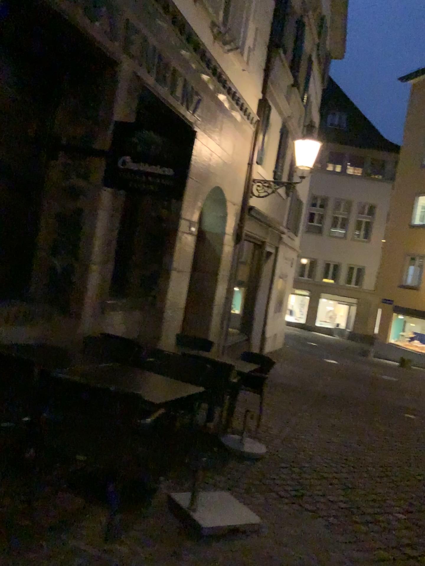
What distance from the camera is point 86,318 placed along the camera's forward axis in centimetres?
445

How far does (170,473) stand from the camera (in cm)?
344

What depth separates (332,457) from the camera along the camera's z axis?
4.48m

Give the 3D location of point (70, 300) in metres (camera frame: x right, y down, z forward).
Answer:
(-1.34, 0.23, 4.45)

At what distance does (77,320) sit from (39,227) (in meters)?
0.95

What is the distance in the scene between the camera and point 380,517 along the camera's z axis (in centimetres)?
328

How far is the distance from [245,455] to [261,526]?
1.29 meters

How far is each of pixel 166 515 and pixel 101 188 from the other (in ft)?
9.58

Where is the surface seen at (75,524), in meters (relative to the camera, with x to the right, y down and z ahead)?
(-0.72, 1.30, 2.46)

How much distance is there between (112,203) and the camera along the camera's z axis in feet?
15.3

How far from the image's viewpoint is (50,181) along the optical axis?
14.5ft

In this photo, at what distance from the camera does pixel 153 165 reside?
13.3 feet

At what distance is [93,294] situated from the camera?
4.49 m

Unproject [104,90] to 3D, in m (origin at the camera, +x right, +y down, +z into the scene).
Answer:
(-1.00, -1.73, 4.34)

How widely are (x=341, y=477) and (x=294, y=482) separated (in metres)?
0.52

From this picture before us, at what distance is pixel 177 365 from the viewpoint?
420 cm
